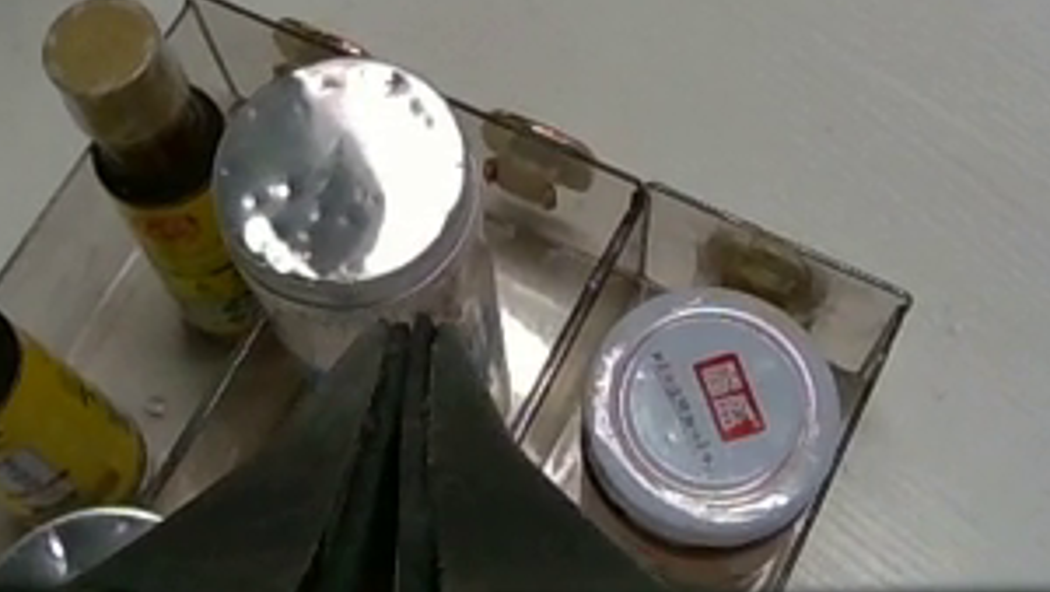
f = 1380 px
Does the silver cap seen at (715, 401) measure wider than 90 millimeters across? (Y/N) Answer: N
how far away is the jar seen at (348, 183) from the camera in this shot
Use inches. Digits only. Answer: 11.8
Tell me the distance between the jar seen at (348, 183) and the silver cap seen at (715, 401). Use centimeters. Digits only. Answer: 10.3
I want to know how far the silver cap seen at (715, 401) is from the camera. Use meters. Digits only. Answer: 0.328
